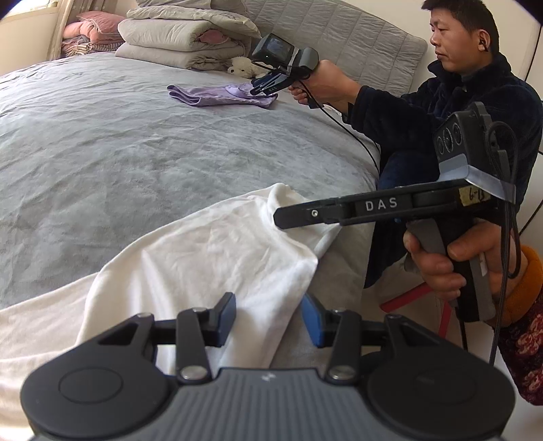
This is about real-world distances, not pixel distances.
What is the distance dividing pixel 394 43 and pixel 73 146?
148.8cm

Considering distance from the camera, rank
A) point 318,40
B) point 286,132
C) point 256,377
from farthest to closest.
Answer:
point 318,40 > point 286,132 > point 256,377

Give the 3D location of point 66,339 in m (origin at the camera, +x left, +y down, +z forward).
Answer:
(0.115, 0.057, 0.103)

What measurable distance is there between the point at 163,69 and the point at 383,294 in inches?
48.82

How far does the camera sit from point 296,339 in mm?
170

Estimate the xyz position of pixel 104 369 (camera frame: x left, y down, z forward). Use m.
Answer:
(0.045, 0.036, 0.053)

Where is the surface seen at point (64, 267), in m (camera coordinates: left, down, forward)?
(0.146, 0.021, 0.139)

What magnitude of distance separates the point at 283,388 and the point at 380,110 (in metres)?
0.529

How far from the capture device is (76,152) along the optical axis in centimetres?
24.1

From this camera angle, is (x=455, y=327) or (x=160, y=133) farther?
(x=455, y=327)

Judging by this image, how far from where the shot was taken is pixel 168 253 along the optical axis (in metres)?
0.178

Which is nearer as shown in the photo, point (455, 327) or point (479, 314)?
point (479, 314)

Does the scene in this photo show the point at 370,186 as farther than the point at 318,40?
No

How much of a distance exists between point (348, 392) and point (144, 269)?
0.153 meters

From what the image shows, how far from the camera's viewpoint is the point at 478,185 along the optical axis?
0.417ft

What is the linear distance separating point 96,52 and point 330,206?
1.818 metres

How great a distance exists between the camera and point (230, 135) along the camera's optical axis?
0.410 m

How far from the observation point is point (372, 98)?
16.73 inches

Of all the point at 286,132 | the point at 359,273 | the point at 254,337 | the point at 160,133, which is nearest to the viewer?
the point at 254,337

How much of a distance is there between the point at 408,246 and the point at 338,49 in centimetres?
136.4

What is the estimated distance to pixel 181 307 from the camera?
149 mm

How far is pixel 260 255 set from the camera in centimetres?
20.8

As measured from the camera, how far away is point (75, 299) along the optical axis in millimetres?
123
